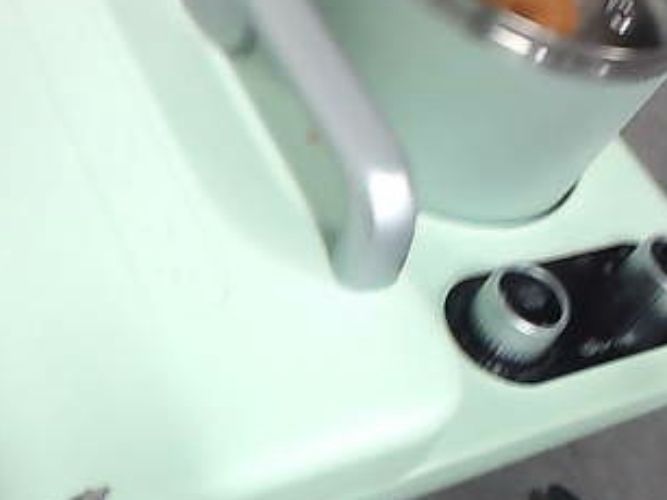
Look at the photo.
distance the surface at (531, 479) to the surface at (124, 140):
8.5 in
proximity winner the surface at (531, 479) vs the surface at (124, 140):
the surface at (124, 140)
lens-to-surface at (146, 338) distance:
11.1 in
camera-to-surface at (420, 353) distance:
12.3 in
the surface at (476, 77) depth value:
14.0 in
the surface at (581, 294) depth (from camera):
15.8 in
depth to the surface at (489, 70):
13.9 in
